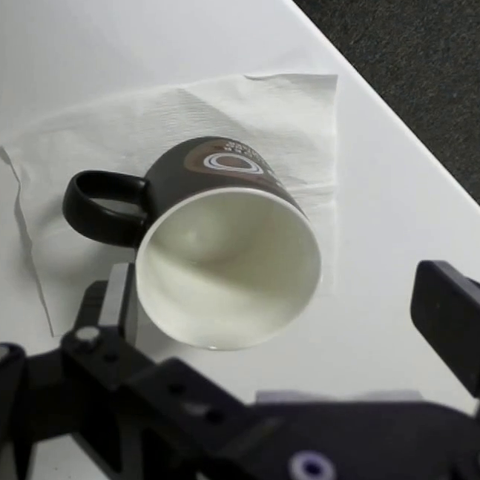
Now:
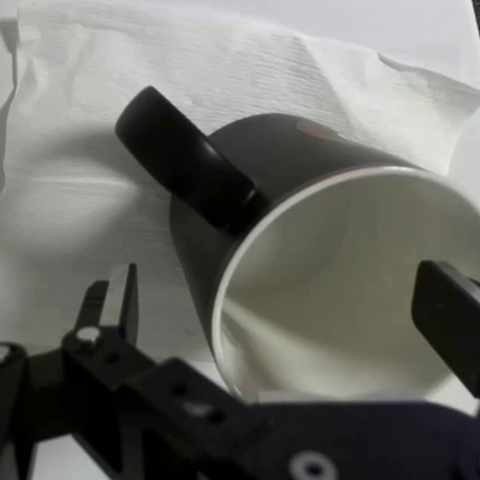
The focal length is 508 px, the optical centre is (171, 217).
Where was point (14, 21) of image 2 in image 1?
[1, 147]
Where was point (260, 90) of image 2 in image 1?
[169, 130]
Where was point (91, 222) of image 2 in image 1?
[96, 247]
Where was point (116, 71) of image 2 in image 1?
[72, 153]
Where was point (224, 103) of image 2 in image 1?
[149, 147]
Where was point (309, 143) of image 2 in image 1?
[179, 176]
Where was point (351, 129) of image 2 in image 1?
[246, 132]
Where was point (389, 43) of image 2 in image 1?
[249, 65]
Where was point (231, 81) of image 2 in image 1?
[147, 132]
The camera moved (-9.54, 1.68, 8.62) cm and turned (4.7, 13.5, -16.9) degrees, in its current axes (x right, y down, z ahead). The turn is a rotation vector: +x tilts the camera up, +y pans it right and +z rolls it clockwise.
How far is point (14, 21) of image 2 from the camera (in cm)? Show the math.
Match in image 1: (1, 147)
Lens distortion: small
Without the rotation = (1, 147) rotated by (-4.7, -13.5, 16.9) degrees = (-116, 114)
Shift in x = -116 − 14 = -130 px
Pixels from centre = -116 − 171 = -287 px
Depth = (focal length × move right − pixels from centre × move ahead) ÷ shift = (508 × (-9.54) − (-287) × 8.62) ÷ (-130) = (-4846.32 − (-2473.94)) ÷ (-130) = -2372.38 ÷ (-130) = 18.2 cm
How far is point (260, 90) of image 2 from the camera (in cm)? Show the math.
Match in image 1: (169, 130)
Lens distortion: small
Without the rotation = (169, 130) rotated by (-4.7, -13.5, 16.9) degrees = (69, 156)
Shift in x = 69 − 260 = -191 px
Pixels from centre = 69 − 171 = -102 px
Depth = (focal length × move right − pixels from centre × move ahead) ÷ shift = (508 × (-9.54) − (-102) × 8.62) ÷ (-191) = (-4846.32 − (-879.24)) ÷ (-191) = -3967.08 ÷ (-191) = 20.8 cm
